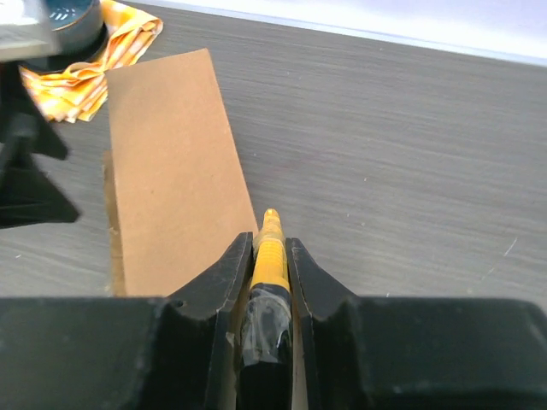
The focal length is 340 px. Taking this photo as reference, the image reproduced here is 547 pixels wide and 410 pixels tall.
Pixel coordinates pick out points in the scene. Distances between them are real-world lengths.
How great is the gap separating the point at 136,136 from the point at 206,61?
0.334 feet

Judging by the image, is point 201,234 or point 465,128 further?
point 465,128

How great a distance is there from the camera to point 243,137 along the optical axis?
1.591 feet

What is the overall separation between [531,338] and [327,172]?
16.91 inches

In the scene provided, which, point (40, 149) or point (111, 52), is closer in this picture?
point (40, 149)

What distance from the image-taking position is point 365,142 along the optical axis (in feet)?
1.554

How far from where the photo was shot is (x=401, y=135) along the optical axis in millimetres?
476

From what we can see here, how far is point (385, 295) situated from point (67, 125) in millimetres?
512

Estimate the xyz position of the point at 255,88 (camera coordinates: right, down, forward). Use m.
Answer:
(-0.029, -0.181, 0.521)

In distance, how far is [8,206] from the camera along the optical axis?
0.846ft

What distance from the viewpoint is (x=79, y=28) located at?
496 millimetres

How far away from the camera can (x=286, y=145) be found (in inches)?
18.73

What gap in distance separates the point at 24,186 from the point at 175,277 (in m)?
0.138

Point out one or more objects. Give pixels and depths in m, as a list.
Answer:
- slim yellow cutter (271, 229): 0.141 m

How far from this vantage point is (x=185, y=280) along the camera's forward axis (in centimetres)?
24.1

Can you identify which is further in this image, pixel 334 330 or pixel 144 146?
pixel 144 146

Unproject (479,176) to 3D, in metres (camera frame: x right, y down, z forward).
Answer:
(0.273, -0.038, 0.444)

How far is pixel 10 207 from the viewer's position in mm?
259
